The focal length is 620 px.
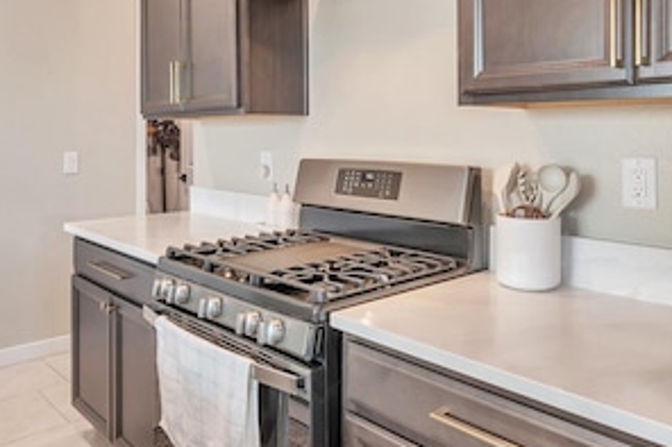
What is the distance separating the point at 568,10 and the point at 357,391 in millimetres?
929

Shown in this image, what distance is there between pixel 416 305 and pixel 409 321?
0.13 m

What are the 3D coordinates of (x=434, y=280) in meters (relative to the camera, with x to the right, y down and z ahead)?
(0.26, 0.14, 1.68)

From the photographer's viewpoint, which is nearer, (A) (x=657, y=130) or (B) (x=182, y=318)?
(A) (x=657, y=130)

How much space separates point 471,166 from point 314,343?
2.49 feet

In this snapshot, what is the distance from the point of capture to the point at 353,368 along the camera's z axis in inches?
54.6

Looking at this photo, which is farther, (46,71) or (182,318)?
(46,71)

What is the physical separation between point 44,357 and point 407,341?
310 centimetres

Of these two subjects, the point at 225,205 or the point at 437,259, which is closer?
the point at 437,259

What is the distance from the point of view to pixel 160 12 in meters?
2.57

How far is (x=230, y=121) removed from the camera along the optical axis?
2894 millimetres

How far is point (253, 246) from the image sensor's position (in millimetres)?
2033

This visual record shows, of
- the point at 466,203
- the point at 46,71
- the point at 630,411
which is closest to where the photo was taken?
the point at 630,411

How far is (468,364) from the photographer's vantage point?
3.75 feet

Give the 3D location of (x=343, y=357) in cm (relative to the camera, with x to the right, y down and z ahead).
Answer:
(2, 28, 141)

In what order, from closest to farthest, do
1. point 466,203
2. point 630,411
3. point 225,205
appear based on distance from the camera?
point 630,411 → point 466,203 → point 225,205

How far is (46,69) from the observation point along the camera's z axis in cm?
347

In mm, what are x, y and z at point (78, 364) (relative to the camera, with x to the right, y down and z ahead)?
(-1070, 567, 2647)

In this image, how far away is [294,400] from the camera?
1457 millimetres

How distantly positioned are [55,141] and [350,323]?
9.40 ft

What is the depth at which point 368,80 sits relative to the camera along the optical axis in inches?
86.4

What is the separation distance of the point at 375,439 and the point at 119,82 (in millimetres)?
3121

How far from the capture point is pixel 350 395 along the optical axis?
1.40 m
